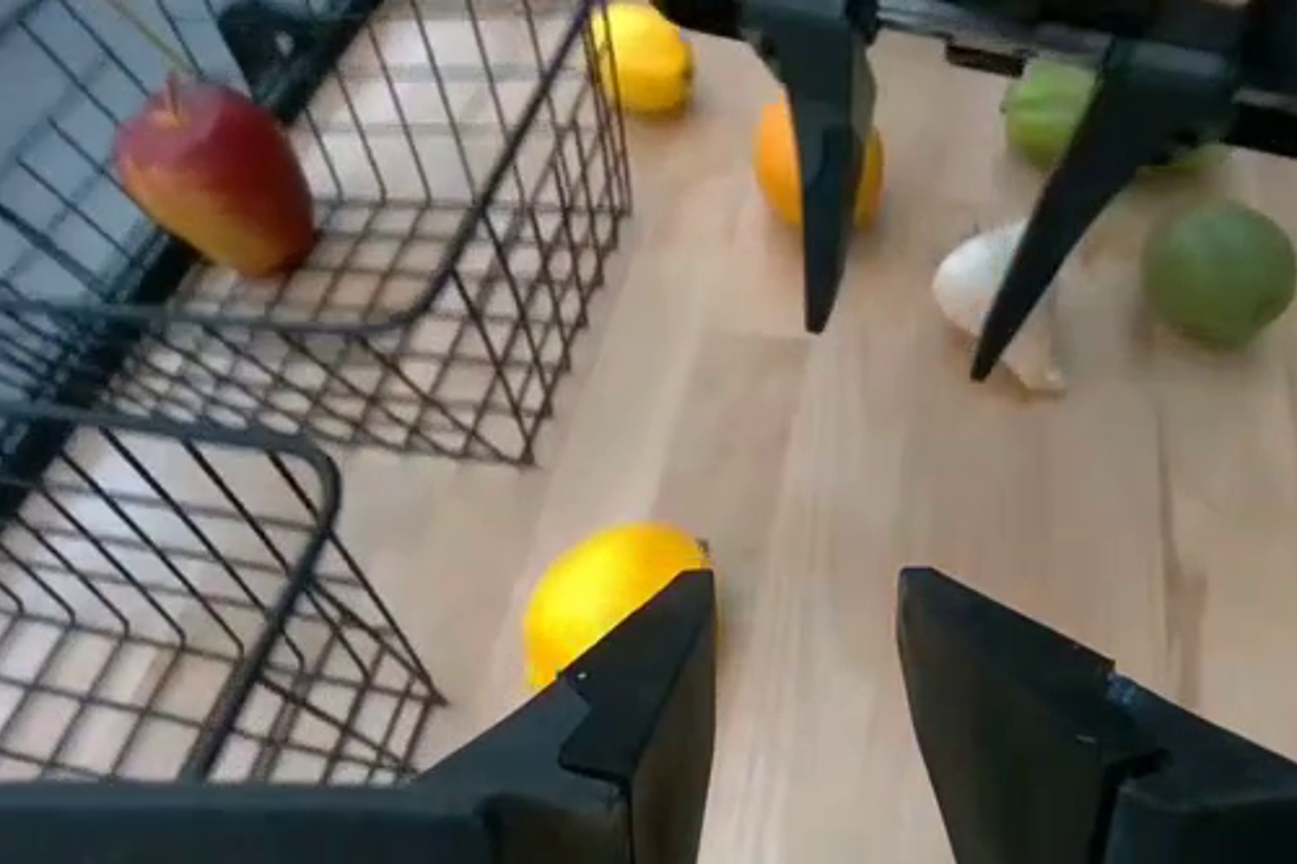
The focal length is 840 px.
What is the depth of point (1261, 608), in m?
0.279
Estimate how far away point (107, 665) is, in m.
0.334
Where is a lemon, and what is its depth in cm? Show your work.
Position in the image: (621, 566)
Edges: (525, 642), (674, 530)
Span in pixels = √((674 - 525)² + (642 - 530)²) = 186 px
Actual span ≈ 6.0 cm
Distance = focal length · actual span / span in pixels = 840 · 6.0 / 186 = 27.1 cm
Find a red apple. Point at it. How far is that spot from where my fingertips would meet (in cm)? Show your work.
Where the fingertips would meet: pixel (806, 623), depth ≈ 11.0 cm
Red apple: pixel (206, 156), depth ≈ 38.9 cm
Ahead = object depth - fingertip depth = 38.9 - 11.0 = 27.9 cm
Right of the fingertips ≈ -25.4 cm
Down from the fingertips ≈ -16.8 cm
Straight-line distance = √(ahead² + right² + down²) = √(27.9² + (-25.4)² + (-16.8)²) = 41.3 cm
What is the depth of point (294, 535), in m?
0.354
